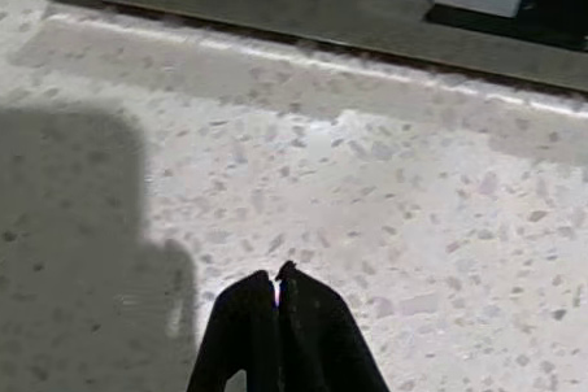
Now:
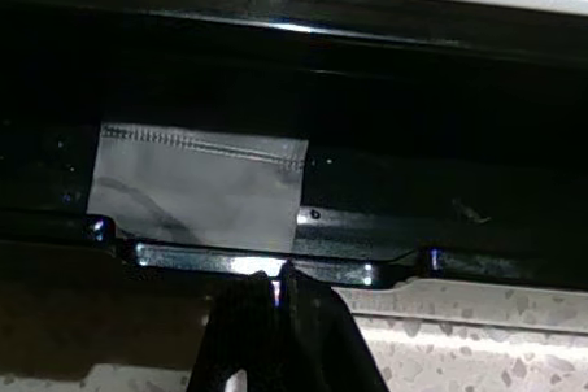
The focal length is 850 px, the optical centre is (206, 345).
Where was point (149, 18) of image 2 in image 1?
out of view
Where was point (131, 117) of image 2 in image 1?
out of view
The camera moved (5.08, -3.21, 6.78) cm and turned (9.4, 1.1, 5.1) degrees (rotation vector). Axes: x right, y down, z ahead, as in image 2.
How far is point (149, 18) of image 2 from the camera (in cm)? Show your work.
Same point in image 1: out of view, so can't triangulate
Estimated depth ≈ 10.9 cm
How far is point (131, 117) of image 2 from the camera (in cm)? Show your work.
Same point in image 1: out of view, so can't triangulate
Estimated depth ≈ 15.4 cm
